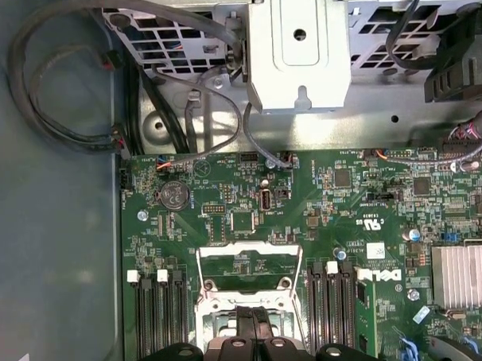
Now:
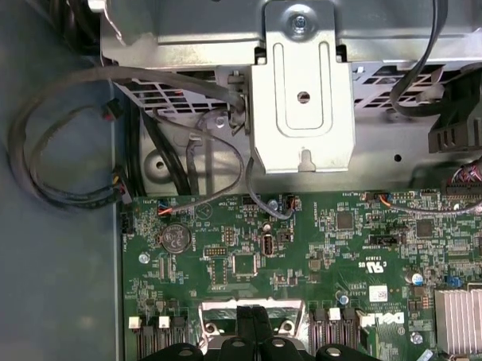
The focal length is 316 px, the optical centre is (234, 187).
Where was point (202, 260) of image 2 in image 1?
[200, 217]
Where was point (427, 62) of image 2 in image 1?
[422, 1]
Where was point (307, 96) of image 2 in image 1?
[303, 33]
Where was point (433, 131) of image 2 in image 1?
[429, 79]
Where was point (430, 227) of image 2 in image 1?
[427, 184]
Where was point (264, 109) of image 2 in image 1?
[261, 46]
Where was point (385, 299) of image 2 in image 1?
[382, 256]
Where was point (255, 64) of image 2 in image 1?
[252, 3]
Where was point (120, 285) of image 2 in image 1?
[119, 242]
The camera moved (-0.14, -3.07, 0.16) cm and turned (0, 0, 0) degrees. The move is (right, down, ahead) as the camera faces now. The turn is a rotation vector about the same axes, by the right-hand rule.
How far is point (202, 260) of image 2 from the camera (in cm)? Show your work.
Same point in image 1: (200, 217)
Lens distortion: small
Without the rotation = (200, 217) rotated by (0, 0, 0) degrees = (200, 217)
Disparity in y = 217 − 260 = -43 px
Pixels from centre = 217 − 187 = 30 px
Depth = (focal length × move down − pixels from centre × move ahead) / disparity = (316 × (-3.07) − 30 × 0.16) / (-43) = (-970.12 − 4.8) / (-43) = -974.92 / (-43) = 22.7 cm
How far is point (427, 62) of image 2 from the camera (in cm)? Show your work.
Same point in image 1: (422, 1)
Lens distortion: small
Without the rotation = (422, 1) rotated by (0, 0, 0) degrees = (422, 1)
Disparity in y = 1 − 62 = -61 px
Pixels from centre = 1 − 187 = -186 px
Depth = (focal length × move down − pixels from centre × move ahead) / disparity = (316 × (-3.07) − (-186) × 0.16) / (-61) = (-970.12 − (-29.76)) / (-61) = -940.36 / (-61) = 15.4 cm
